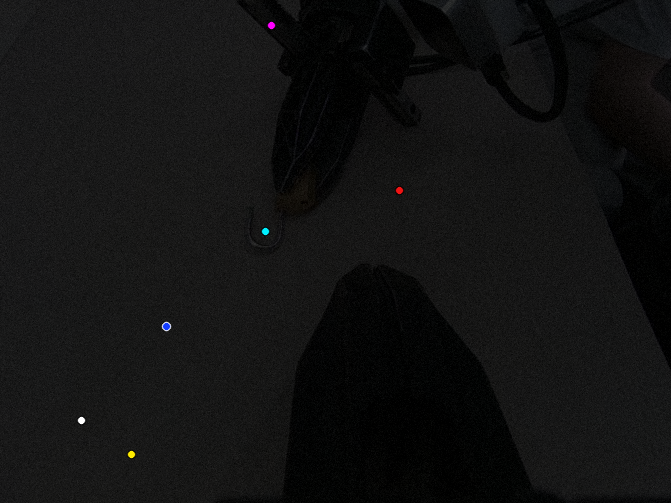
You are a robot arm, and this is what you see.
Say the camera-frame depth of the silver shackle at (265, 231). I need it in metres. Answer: 0.188
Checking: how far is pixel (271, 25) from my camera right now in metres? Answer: 0.184
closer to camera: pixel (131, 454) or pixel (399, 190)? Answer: pixel (131, 454)
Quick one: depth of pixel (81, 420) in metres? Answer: 0.143
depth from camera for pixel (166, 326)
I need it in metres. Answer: 0.163
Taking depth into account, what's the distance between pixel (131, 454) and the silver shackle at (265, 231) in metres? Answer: 0.100
